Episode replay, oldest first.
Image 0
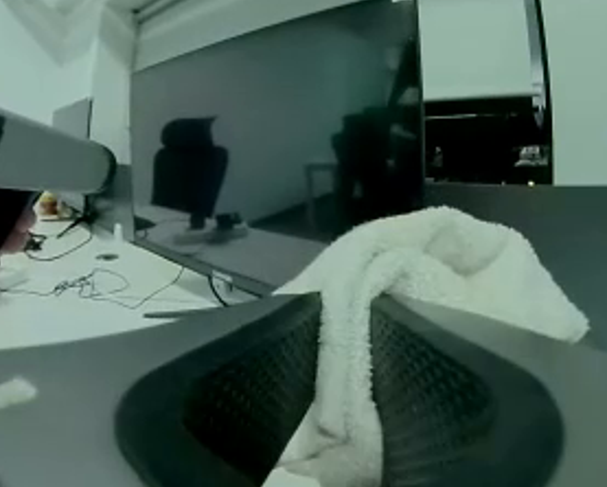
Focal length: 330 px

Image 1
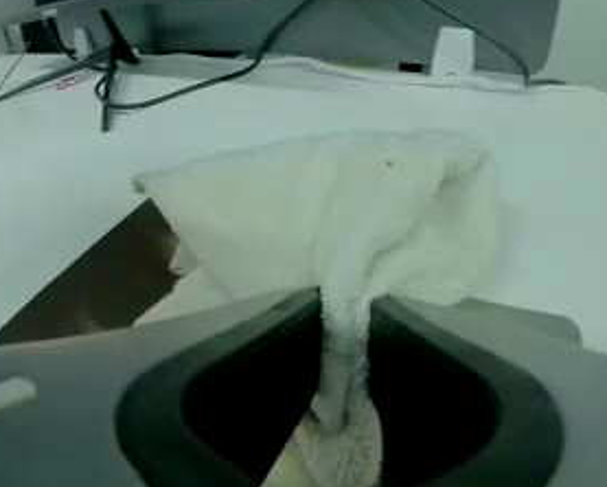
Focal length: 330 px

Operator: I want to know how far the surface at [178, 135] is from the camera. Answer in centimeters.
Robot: 26.2 centimetres
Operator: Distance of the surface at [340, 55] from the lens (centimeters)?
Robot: 30.5 centimetres
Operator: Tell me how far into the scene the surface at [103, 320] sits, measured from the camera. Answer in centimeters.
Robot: 15.1 centimetres
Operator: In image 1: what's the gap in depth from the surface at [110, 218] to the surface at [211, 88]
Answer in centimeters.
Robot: 11.5 centimetres
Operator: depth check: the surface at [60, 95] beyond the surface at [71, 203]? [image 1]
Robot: yes
